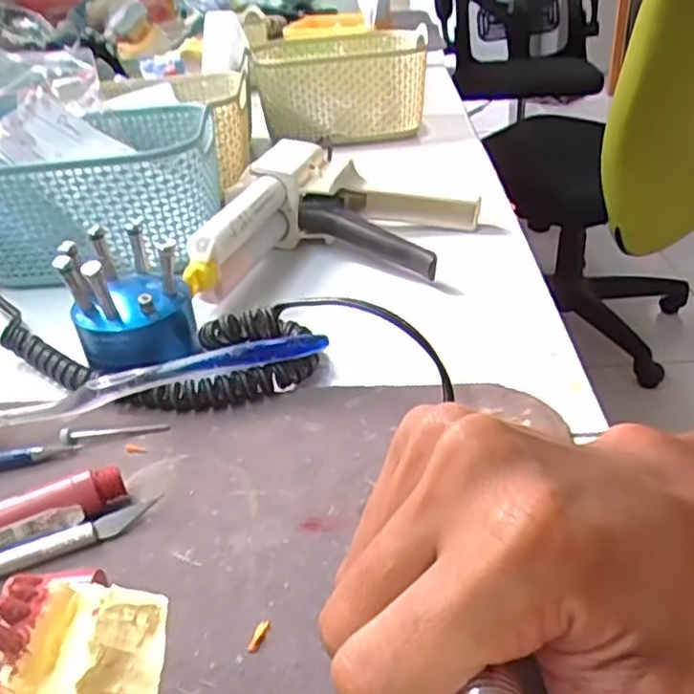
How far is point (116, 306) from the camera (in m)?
0.33
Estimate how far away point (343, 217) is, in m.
0.41
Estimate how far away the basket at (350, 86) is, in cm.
71.7
